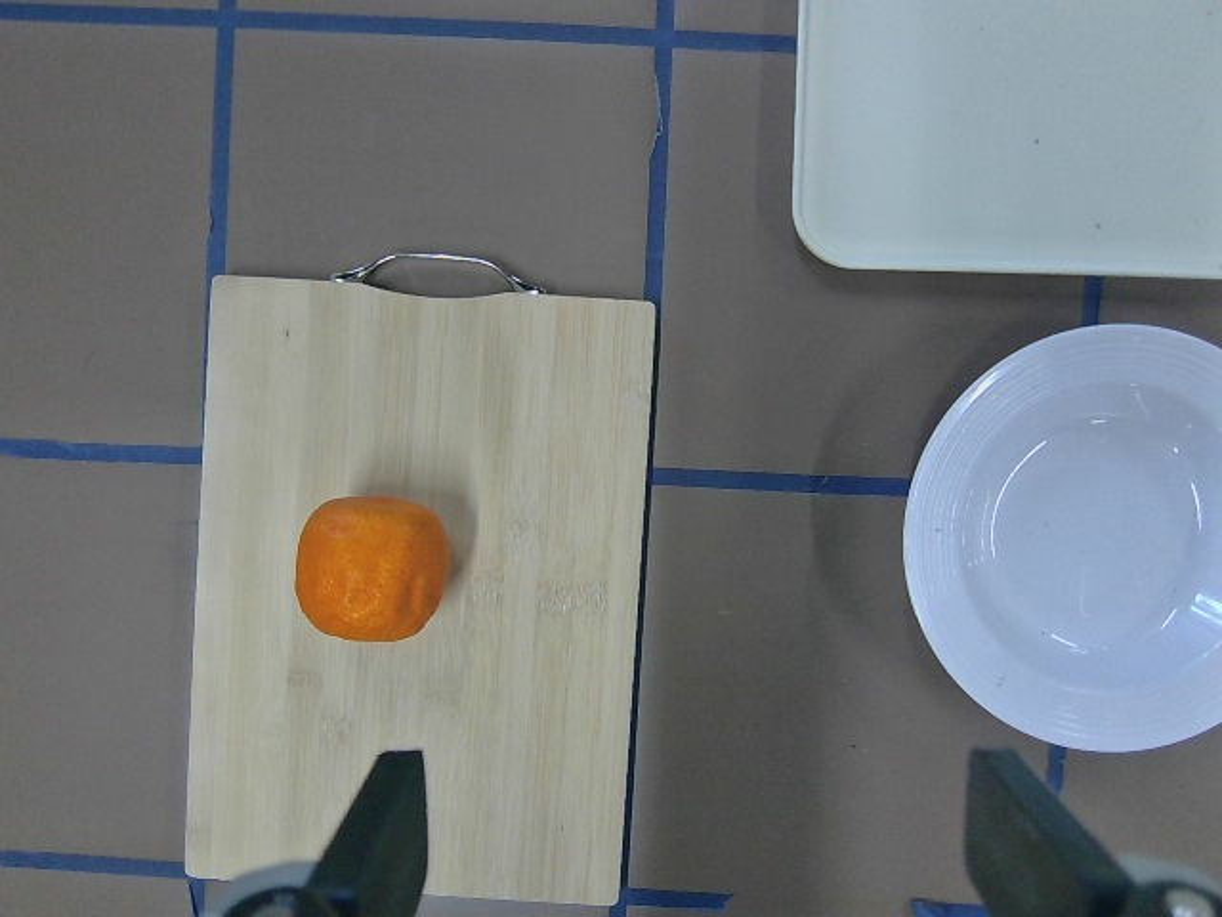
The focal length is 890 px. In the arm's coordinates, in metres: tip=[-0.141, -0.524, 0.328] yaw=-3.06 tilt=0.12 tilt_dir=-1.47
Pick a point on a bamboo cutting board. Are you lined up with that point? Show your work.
Bamboo cutting board: at (489, 409)
Spot straight below the gripper: (645, 568)
Error right in the picture: about -0.085 m
Error up in the picture: about 0.090 m
Picture right, in the arm's axes = (cos(yaw), sin(yaw)) = (cos(-3.06), sin(-3.06)) = (-0.997, -0.082)
Picture up, in the arm's axes = (-sin(yaw), cos(yaw)) = (0.082, -0.997)
Move = error right * picture right + error up * picture up = -0.085 * (-0.997, -0.082) + 0.090 * (0.082, -0.997) = (0.092, -0.083) m
New position = tip + move = (-0.141, -0.524) + (0.092, -0.083) = (-0.049, -0.607) m
Distance to move = sqrt(0.092^2 + (-0.083)^2) = 0.124 m
Lined up (within 0.02 m)? 0.124 >= 0.02, so no
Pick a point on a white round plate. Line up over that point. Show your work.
White round plate: at (1062, 524)
Spot straight below the gripper: (645, 568)
Error right in the picture: about 0.228 m
Error up in the picture: about 0.020 m
Picture right, in the arm's axes = (cos(yaw), sin(yaw)) = (cos(-3.06), sin(-3.06)) = (-0.997, -0.082)
Picture up, in the arm's axes = (-sin(yaw), cos(yaw)) = (0.082, -0.997)
Move = error right * picture right + error up * picture up = 0.228 * (-0.997, -0.082) + 0.020 * (0.082, -0.997) = (-0.226, -0.039) m
New position = tip + move = (-0.141, -0.524) + (-0.226, -0.039) = (-0.367, -0.563) m
Distance to move = sqrt((-0.226)^2 + (-0.039)^2) = 0.229 m
Lined up before the move (within 0.02 m)? 0.229 >= 0.02, so no
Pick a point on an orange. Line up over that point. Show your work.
Orange: at (371, 553)
Spot straight below the gripper: (645, 568)
Error right in the picture: about -0.132 m
Error up in the picture: about 0.019 m
Picture right, in the arm's axes = (cos(yaw), sin(yaw)) = (cos(-3.06), sin(-3.06)) = (-0.997, -0.082)
Picture up, in the arm's axes = (-sin(yaw), cos(yaw)) = (0.082, -0.997)
Move = error right * picture right + error up * picture up = -0.132 * (-0.997, -0.082) + 0.019 * (0.082, -0.997) = (0.133, -0.008) m
New position = tip + move = (-0.141, -0.524) + (0.133, -0.008) = (-0.008, -0.532) m
Distance to move = sqrt(0.133^2 + (-0.008)^2) = 0.133 m
Lined up before the move (within 0.02 m)? 0.133 >= 0.02, so no
